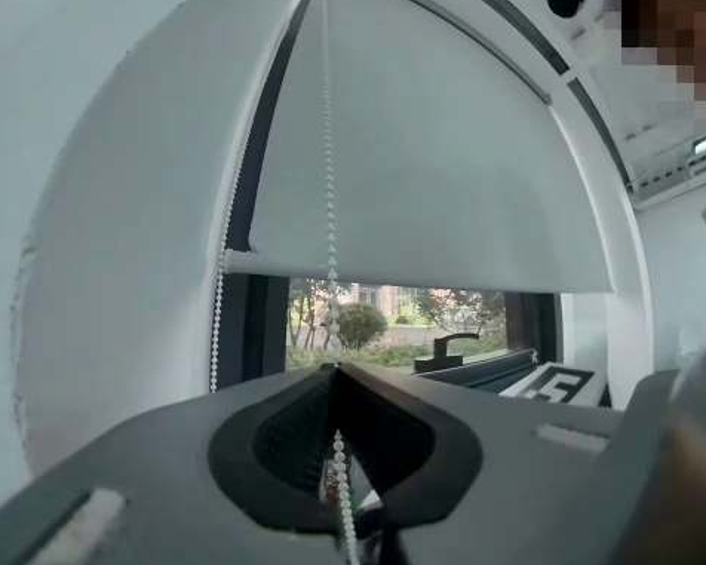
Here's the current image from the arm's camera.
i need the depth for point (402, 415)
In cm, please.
About 7.4 cm
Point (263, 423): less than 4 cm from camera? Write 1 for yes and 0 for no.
0
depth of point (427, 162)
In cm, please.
About 28.9 cm
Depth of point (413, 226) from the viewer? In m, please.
About 0.266 m
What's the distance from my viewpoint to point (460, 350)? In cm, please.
About 45.9 cm
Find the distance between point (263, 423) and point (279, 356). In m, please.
About 0.229 m
